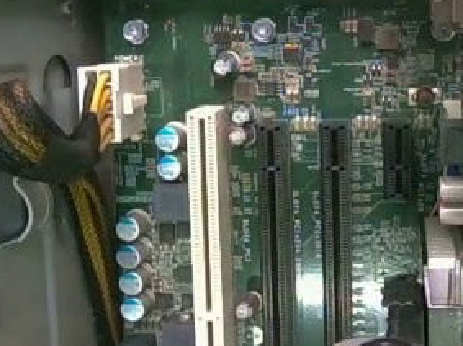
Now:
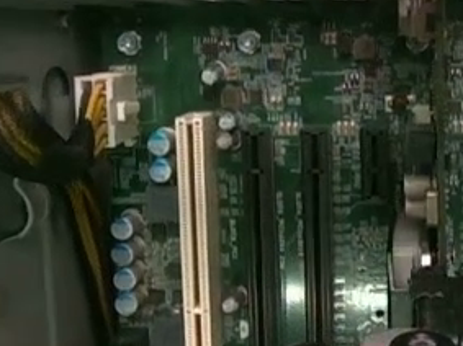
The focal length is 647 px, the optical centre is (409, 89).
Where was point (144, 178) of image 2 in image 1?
[152, 176]
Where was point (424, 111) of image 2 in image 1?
[455, 106]
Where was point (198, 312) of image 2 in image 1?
[210, 318]
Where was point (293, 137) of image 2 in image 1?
[311, 132]
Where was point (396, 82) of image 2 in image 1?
[421, 74]
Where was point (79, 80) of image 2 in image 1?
[82, 71]
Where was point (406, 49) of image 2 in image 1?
[431, 39]
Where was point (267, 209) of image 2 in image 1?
[283, 209]
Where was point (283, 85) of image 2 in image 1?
[300, 77]
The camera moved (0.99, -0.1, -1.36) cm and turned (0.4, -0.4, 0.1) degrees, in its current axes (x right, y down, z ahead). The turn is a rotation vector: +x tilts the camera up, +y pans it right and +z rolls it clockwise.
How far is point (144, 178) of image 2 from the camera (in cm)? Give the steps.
Match in image 1: (152, 176)
Lens distortion: small
Without the rotation = (152, 176) rotated by (-0.4, 0.4, -0.1) degrees = (157, 181)
Parallax in x = 157 - 144 = 13 px
Pixels from centre = 157 - 409 = -252 px
Depth = (focal length * move right - pixels from centre * move ahead) / parallax = (647 * 0.99 - (-252) * (-1.36)) / 13 = (640.53 - 342.72) / 13 = 297.81 / 13 = 22.9 cm
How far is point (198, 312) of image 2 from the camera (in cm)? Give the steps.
Match in image 1: (210, 318)
Lens distortion: small
Without the rotation = (210, 318) rotated by (-0.4, 0.4, -0.1) degrees = (215, 323)
Parallax in x = 215 - 198 = 17 px
Pixels from centre = 215 - 409 = -194 px
Depth = (focal length * move right - pixels from centre * move ahead) / parallax = (647 * 0.99 - (-194) * (-1.36)) / 17 = (640.53 - 263.84) / 17 = 376.69 / 17 = 22.2 cm
